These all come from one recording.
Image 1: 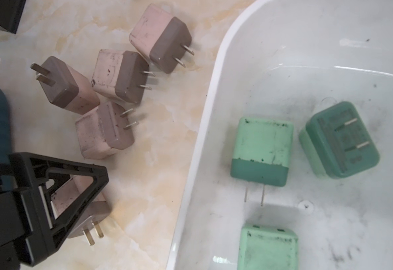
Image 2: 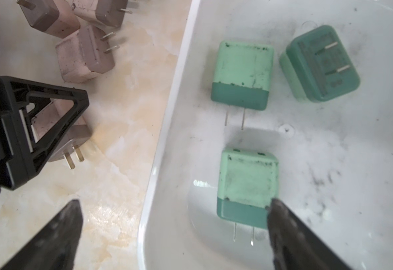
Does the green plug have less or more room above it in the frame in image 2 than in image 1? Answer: less
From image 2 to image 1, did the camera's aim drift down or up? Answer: up
